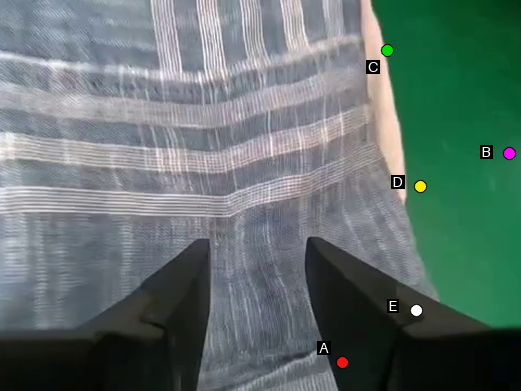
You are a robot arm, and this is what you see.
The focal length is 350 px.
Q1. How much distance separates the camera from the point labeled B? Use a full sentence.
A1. From the viewpoint of this photo, the point labeled B is 24.5 centimetres away.

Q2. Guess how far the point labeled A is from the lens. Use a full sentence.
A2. Seen from the camera, the point labeled A lies at a depth of 8.3 centimetres.

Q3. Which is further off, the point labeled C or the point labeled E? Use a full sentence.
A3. For the point labeled C versus the point labeled E, the deeper object is the point labeled C.

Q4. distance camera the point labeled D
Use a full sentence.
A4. The scene depth at the point labeled D is 22.9 centimetres.

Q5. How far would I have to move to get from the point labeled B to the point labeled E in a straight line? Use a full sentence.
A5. Measured point to point, the point labeled B and the point labeled E are 23.0 centimetres apart.

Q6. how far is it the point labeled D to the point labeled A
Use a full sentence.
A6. The Euclidean distance from the point labeled D to the point labeled A measures 17.3 centimetres.

